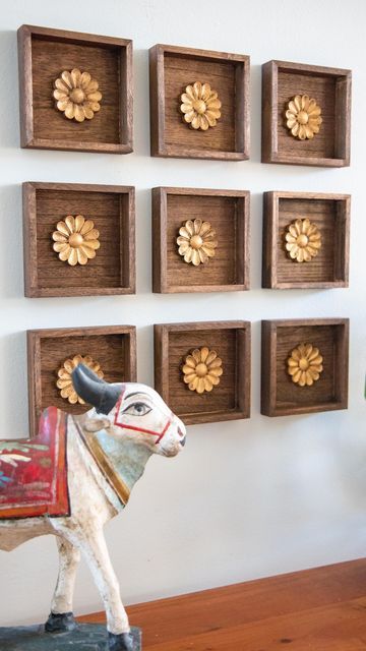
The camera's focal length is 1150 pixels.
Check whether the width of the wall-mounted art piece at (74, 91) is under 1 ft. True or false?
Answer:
true
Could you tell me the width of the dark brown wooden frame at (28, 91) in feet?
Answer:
roughly 0.7 ft
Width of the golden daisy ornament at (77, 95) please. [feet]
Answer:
roughly 0.3 ft
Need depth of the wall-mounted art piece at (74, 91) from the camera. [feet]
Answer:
roughly 6.0 ft
